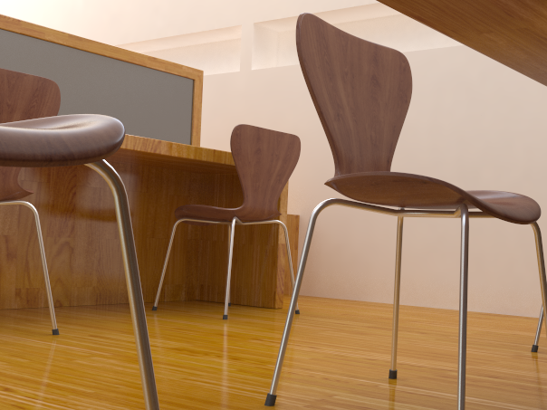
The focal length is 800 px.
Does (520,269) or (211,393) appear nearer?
(211,393)

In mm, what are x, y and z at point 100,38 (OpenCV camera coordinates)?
(-1112, -1071, 5311)

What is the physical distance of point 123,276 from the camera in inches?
128

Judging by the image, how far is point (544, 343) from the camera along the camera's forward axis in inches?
95.2

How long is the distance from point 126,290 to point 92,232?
0.95ft

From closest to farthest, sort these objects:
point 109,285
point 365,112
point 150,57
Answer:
point 365,112
point 109,285
point 150,57

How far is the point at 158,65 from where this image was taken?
3.43 m

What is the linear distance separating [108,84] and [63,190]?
0.49 meters

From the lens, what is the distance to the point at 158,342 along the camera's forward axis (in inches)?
83.6

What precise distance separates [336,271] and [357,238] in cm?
20

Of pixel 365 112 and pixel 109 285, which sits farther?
pixel 109 285

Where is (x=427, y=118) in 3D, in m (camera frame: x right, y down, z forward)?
(0.72, -0.41, 3.74)

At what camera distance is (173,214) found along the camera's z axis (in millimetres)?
3449

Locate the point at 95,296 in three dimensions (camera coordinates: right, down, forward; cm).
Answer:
(-68, 35, 314)

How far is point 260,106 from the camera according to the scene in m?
4.41

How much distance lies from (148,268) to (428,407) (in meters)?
2.11

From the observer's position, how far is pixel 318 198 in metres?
4.12

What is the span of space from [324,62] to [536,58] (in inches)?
17.2

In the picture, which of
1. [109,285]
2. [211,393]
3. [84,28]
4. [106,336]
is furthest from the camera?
[84,28]

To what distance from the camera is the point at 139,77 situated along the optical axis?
3.36m

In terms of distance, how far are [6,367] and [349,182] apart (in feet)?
2.75

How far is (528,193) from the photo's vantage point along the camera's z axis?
3.40m

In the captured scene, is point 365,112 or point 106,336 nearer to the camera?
point 365,112
